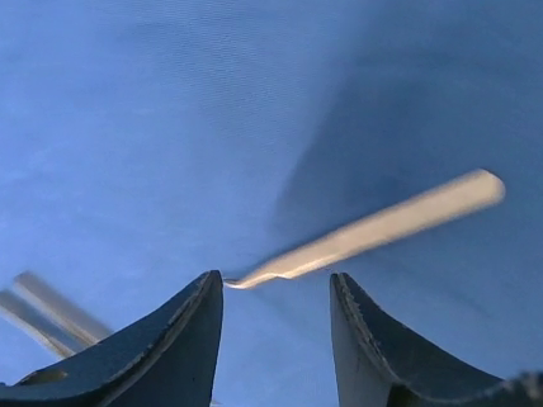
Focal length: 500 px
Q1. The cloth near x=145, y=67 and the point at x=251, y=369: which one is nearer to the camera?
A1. The cloth near x=145, y=67

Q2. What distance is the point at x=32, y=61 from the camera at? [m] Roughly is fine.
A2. Approx. 0.19 m

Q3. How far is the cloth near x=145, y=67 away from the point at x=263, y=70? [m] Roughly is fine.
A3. Approx. 0.04 m

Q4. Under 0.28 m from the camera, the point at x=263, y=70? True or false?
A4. True

